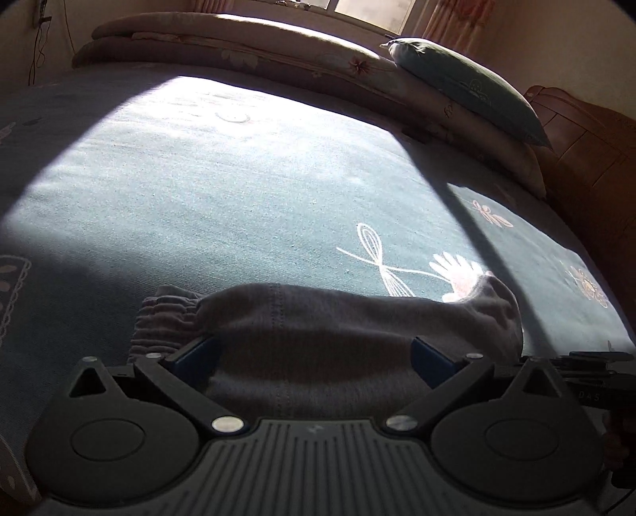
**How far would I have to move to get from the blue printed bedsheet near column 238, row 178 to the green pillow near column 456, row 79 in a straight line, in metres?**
Close to 0.861 m.

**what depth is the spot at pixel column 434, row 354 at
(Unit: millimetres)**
113 mm from the camera.

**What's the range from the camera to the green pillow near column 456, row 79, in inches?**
The green pillow near column 456, row 79 sits about 29.0 in away.

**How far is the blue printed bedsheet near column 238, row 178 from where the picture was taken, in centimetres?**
30.6 cm from the camera.

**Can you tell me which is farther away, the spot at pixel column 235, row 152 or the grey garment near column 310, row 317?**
The spot at pixel column 235, row 152 is further.

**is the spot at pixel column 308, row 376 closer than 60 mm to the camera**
No.

